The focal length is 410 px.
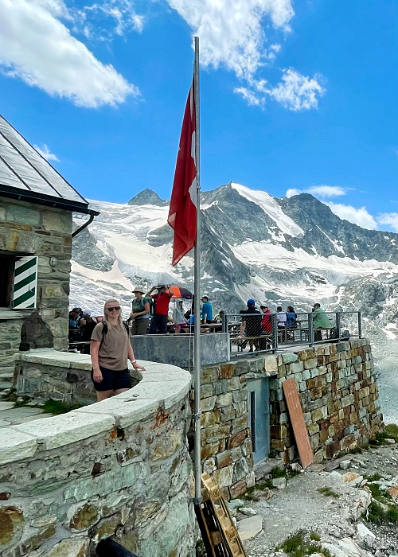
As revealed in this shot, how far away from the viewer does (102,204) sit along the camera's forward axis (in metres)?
77.9

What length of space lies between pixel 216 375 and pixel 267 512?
7.84 ft

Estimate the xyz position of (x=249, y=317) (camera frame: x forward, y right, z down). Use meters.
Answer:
(9.92, 1.23, 0.96)

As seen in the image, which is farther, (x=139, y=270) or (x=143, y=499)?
(x=139, y=270)

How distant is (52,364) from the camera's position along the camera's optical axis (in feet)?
17.0

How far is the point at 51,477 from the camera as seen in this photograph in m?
2.22

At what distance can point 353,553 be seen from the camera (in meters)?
5.51

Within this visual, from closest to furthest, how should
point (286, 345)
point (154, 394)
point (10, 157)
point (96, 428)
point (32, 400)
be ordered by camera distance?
1. point (96, 428)
2. point (154, 394)
3. point (32, 400)
4. point (10, 157)
5. point (286, 345)

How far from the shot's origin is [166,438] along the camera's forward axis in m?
3.12

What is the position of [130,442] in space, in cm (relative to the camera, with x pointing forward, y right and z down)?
(273, -46, 110)

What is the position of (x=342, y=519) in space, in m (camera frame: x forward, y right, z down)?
(6.40, 2.26, 3.78)

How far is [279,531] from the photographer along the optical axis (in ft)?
19.9

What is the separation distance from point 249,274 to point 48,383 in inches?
1898

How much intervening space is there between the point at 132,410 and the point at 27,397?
3416 mm

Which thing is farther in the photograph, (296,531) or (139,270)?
(139,270)

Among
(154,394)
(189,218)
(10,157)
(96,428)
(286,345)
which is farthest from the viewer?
(286,345)

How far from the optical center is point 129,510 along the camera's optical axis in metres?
2.66

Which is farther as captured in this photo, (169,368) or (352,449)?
(352,449)

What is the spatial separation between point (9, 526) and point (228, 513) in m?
3.42

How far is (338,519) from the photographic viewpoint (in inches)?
250

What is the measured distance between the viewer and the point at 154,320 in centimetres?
872

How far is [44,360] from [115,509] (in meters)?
3.17

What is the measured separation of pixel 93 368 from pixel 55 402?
1.38 meters
